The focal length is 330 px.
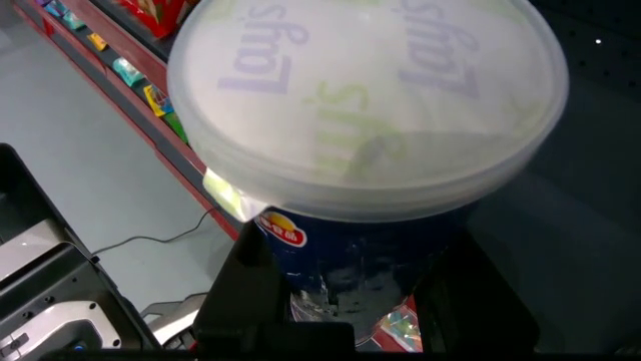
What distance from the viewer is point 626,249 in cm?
25.9

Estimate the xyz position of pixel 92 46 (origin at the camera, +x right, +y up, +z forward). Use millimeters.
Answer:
(-736, 437, 1069)

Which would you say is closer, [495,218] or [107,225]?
[495,218]

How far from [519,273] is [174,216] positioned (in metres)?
1.263

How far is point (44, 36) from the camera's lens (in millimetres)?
1733

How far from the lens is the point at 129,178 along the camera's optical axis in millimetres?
1371

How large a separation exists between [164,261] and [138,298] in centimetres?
15.2

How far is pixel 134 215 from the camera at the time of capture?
51.66 inches

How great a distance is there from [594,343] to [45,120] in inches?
77.54

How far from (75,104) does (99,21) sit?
52.25 inches

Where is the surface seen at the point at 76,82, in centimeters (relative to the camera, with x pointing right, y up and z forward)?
(-117.1, 47.4, 158.8)

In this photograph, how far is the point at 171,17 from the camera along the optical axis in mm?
440

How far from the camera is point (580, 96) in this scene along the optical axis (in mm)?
329

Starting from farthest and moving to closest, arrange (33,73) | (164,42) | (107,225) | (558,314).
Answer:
(33,73)
(107,225)
(164,42)
(558,314)

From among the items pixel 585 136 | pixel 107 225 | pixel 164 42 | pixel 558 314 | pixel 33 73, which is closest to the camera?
pixel 558 314

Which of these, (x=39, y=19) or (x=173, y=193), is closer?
(x=173, y=193)

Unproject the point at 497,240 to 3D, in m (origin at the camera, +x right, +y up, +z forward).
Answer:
(0.148, -0.049, 0.271)

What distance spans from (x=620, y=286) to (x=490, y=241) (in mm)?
94

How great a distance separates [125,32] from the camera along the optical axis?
1.471 feet

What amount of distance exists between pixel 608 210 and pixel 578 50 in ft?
0.573

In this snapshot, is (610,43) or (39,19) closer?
(610,43)

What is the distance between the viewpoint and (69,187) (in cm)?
137.2

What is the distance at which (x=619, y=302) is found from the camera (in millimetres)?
243
